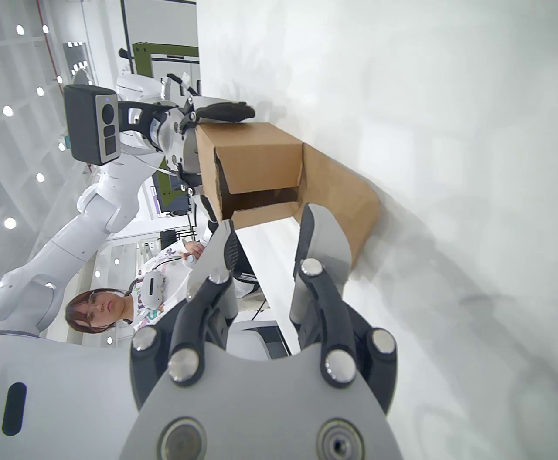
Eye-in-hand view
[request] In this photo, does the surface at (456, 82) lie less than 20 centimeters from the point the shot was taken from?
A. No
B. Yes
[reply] B
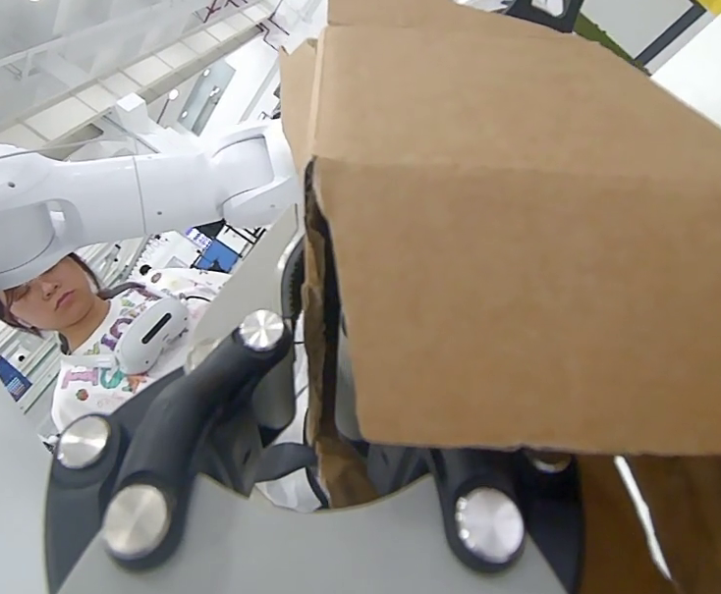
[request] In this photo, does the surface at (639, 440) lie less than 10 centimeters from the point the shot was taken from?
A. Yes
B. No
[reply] A
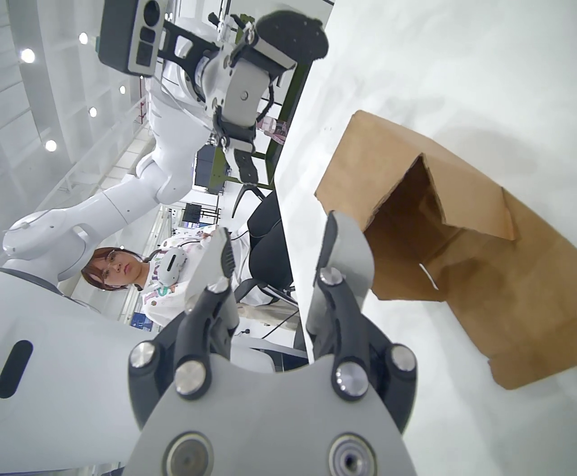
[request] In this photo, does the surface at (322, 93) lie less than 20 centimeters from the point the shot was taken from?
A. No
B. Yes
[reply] A
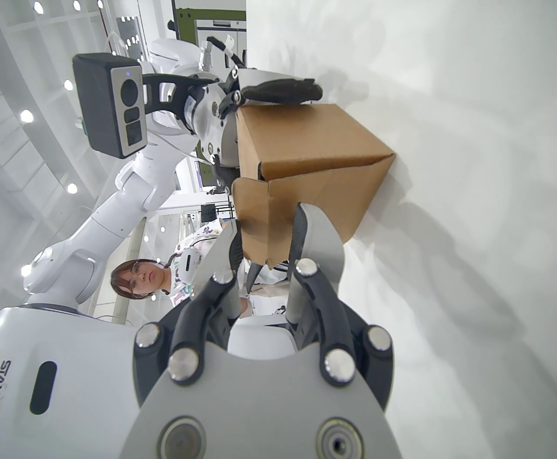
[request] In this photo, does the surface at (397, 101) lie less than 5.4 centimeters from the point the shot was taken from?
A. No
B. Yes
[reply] A
